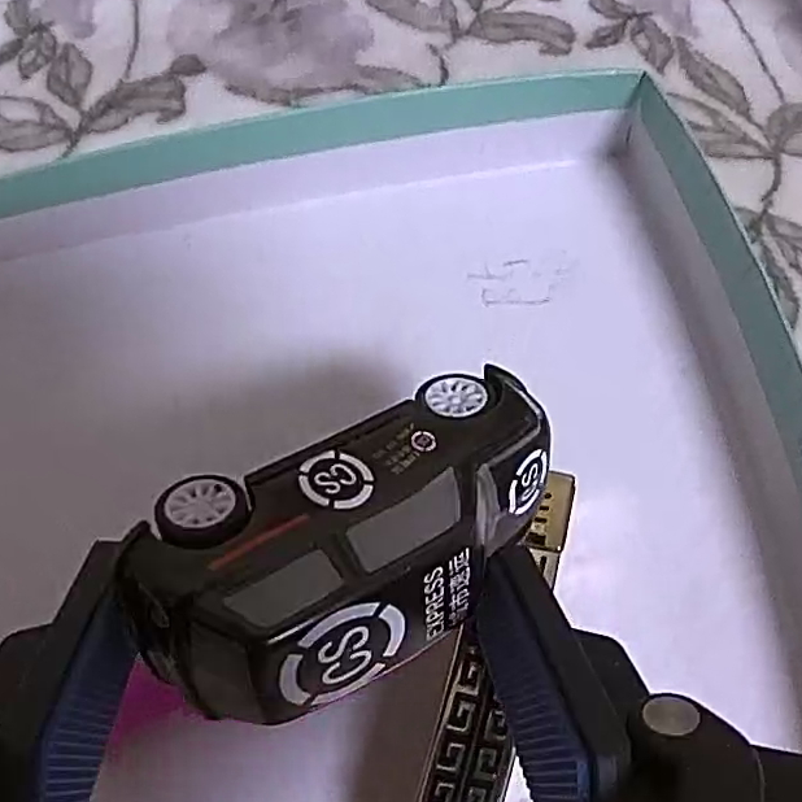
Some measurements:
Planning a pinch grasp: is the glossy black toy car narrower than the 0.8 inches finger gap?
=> no
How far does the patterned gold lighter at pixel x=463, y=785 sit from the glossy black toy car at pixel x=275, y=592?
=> 2.3 inches
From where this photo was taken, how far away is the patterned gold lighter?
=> 4.6 inches
